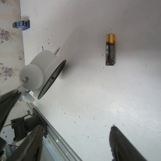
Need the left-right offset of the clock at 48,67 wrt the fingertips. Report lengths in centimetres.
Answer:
left: 6.0
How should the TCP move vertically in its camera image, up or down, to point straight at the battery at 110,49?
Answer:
up
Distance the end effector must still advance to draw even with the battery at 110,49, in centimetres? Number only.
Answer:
10.6
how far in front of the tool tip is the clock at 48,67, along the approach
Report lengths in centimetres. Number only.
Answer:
15.9
